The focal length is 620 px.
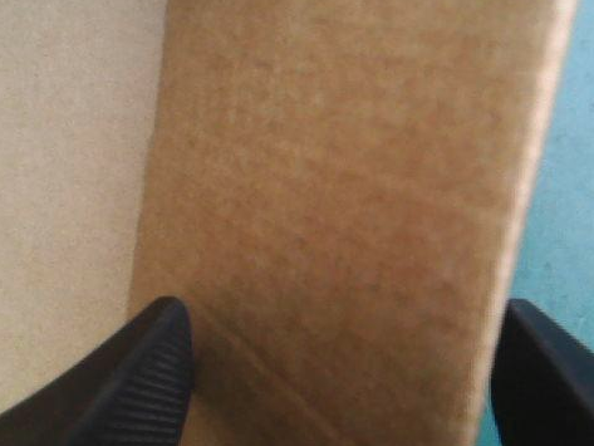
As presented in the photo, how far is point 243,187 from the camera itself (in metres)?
0.124

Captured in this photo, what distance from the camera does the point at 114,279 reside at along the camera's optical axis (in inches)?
7.38

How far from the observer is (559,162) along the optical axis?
16.9cm

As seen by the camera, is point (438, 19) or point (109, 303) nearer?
point (438, 19)

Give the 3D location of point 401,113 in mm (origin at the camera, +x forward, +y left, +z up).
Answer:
(86, -15, 15)

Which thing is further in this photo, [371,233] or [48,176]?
[48,176]

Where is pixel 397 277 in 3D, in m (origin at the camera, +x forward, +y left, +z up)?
(0.087, -0.014, -0.008)

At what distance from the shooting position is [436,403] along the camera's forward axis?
8.1cm

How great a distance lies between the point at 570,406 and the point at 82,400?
0.066 metres

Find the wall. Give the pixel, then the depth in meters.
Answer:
[348,133], 0.095 meters

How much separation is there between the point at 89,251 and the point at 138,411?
98 millimetres

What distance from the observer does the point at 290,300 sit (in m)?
0.108

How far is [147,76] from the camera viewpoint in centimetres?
17.6

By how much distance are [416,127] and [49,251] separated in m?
0.138

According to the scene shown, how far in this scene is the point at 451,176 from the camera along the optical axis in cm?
7.9

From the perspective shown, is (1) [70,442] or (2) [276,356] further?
(2) [276,356]

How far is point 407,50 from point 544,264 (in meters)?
0.112

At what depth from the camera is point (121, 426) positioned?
3.57 inches
